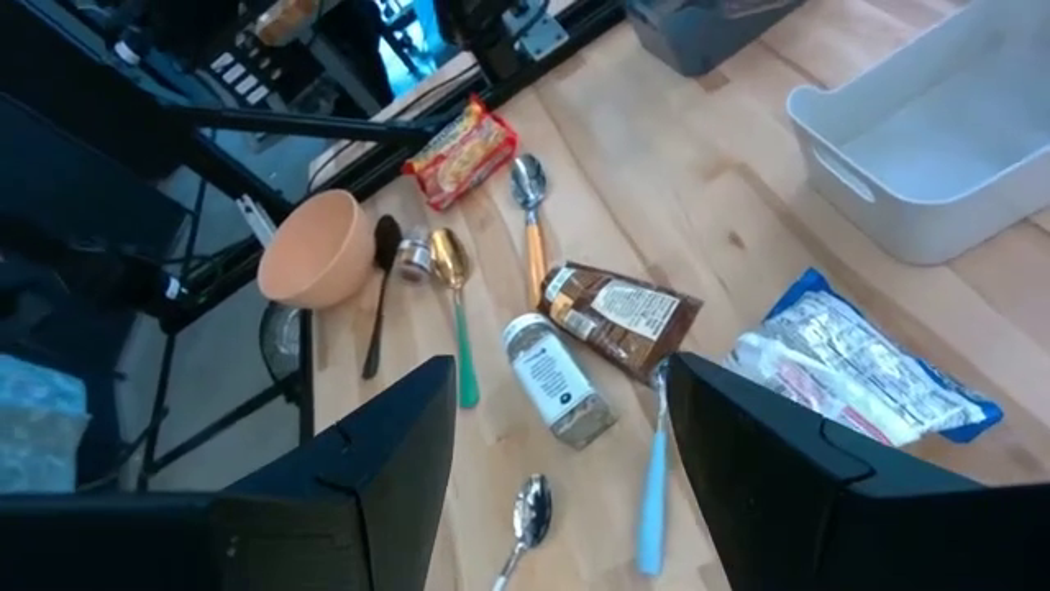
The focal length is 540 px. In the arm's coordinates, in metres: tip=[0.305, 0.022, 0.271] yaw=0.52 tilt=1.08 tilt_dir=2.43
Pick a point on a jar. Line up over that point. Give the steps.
Jar: at (575, 409)
Where the gripper would land: (799, 566)
Error right in the image ~ -0.114 m
Error up in the image ~ 0.103 m
Image right, in the arm's axes = (cos(yaw), sin(yaw)) = (cos(0.52), sin(0.52)) = (0.868, 0.497)
Image up, in the arm's axes = (-sin(yaw), cos(yaw)) = (-0.497, 0.868)
Move = error right * image right + error up * image up = -0.114 * (0.868, 0.497) + 0.103 * (-0.497, 0.868) = (-0.150, 0.033) m
New position = tip + move = (0.305, 0.022) + (-0.150, 0.033) = (0.155, 0.055) m
Distance to move = sqrt((-0.150)**2 + 0.033**2) = 0.154 m
Lined up already (within 0.02 m)? 0.154 >= 0.02, so no
